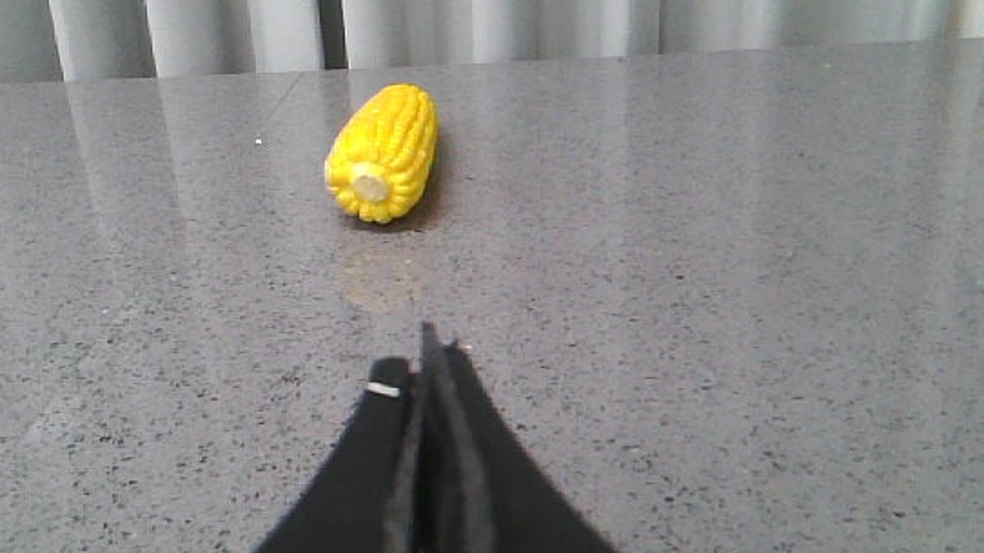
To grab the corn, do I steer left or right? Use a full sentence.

Relative to the gripper, the corn is on the left.

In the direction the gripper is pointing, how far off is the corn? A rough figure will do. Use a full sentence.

The corn lies ahead of the gripper tips, along the gripper axis, by 313 mm.

